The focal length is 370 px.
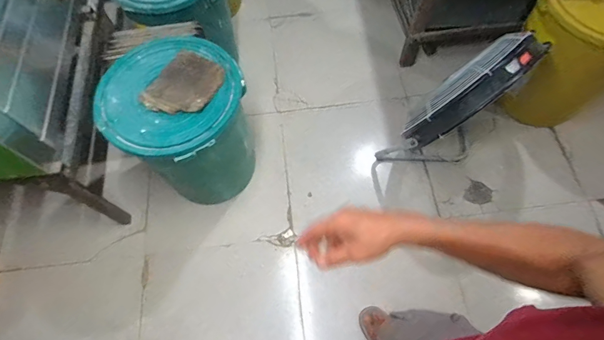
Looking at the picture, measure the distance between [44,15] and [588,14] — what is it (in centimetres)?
182.2

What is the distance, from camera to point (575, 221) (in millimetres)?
1459

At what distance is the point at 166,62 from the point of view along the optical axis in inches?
46.48

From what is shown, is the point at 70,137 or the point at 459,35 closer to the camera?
the point at 70,137

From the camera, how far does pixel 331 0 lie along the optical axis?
183.9cm

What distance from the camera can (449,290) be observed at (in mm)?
1239

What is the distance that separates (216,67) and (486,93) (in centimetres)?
82.5

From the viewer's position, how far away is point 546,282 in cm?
42.2

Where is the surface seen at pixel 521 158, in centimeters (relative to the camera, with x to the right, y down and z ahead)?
(93.9, -4.9, 157.7)

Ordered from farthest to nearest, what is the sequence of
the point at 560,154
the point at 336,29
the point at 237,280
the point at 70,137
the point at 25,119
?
the point at 336,29 > the point at 560,154 > the point at 237,280 > the point at 70,137 > the point at 25,119

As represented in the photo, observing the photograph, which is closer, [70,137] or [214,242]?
[70,137]

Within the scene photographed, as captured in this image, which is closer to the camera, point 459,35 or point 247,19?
point 459,35

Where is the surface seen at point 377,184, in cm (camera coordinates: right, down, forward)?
(31.3, 6.1, 153.0)

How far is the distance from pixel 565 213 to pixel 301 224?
1.047 metres

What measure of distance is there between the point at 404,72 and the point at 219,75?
1107mm

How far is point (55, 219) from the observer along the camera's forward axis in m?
1.526

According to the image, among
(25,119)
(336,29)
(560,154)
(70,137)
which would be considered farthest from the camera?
(336,29)

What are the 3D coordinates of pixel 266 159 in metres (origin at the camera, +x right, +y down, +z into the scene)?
(-0.149, -0.043, 1.531)

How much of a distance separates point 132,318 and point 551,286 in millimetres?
1341

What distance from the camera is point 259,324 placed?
134.9cm

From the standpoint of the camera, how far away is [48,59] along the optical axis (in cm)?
111.9

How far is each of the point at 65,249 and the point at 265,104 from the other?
1.039 metres

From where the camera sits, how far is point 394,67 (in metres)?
1.884
